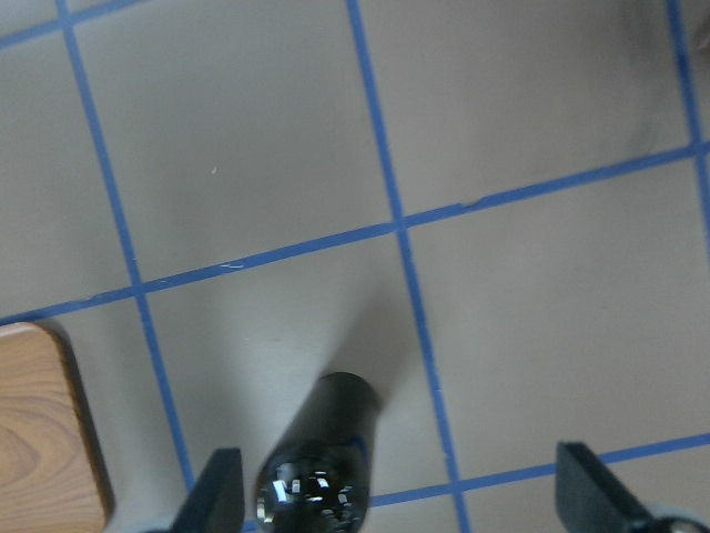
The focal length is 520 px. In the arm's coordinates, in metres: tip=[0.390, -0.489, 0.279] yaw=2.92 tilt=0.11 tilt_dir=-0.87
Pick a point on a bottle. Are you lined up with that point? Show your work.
Bottle: at (314, 478)
Spot straight below the gripper: (402, 317)
Offset right in the picture ~ -0.051 m
Offset up in the picture ~ -0.070 m
Picture right, in the arm's axes = (cos(yaw), sin(yaw)) = (cos(2.92), sin(2.92)) = (-0.976, 0.220)
Picture up, in the arm's axes = (-sin(yaw), cos(yaw)) = (-0.220, -0.976)
Move = offset right * picture right + offset up * picture up = -0.051 * (-0.976, 0.220) + (-0.070) * (-0.220, -0.976) = (0.065, 0.057) m
Target = tip + move = (0.390, -0.489) + (0.065, 0.057) = (0.455, -0.432) m
Length of the move = sqrt(0.065**2 + 0.057**2) = 0.086 m
Lined up (within 0.02 m)? 0.086 >= 0.02, so no
